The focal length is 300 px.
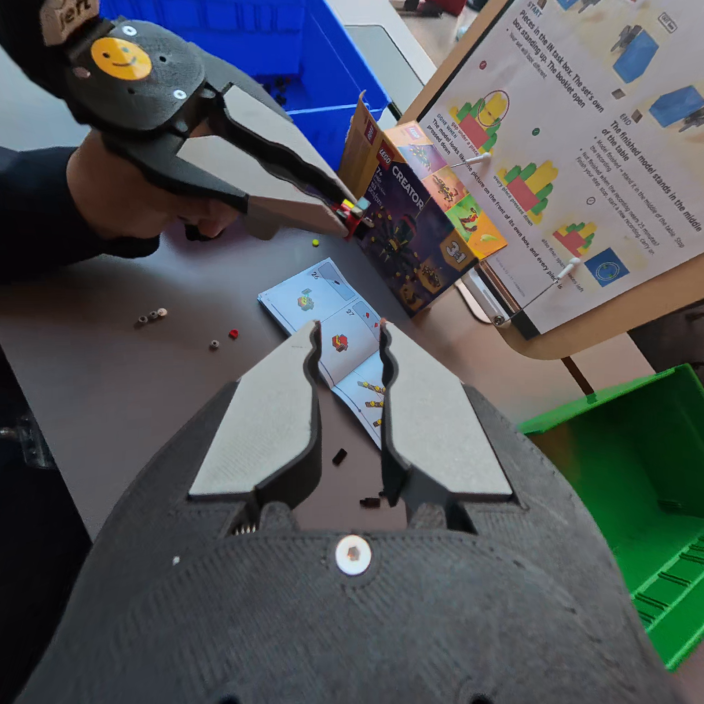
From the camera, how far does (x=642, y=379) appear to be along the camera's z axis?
1.285 feet

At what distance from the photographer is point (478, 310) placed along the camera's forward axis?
1.416 feet

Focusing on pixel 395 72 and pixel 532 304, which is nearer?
pixel 532 304

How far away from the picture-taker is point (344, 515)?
0.302m

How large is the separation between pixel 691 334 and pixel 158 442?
8.737 ft

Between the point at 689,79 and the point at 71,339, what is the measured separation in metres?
0.571

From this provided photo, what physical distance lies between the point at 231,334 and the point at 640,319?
419 millimetres

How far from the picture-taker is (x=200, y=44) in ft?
1.233

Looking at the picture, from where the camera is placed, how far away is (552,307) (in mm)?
328

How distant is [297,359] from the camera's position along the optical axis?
0.344 feet

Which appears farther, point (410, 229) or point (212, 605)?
point (410, 229)

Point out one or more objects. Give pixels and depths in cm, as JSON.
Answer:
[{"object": "open instruction booklet", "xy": [335, 304], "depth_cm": 35.4}]

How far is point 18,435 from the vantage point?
26.1 cm

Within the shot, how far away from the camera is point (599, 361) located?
47.8 centimetres

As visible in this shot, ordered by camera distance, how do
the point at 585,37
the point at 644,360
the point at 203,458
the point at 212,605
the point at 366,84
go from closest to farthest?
the point at 212,605 → the point at 203,458 → the point at 585,37 → the point at 366,84 → the point at 644,360

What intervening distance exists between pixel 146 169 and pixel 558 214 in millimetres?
353

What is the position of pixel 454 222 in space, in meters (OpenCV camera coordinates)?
(0.095, -0.120, 0.273)

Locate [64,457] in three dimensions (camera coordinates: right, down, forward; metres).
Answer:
(-0.245, 0.090, 0.251)
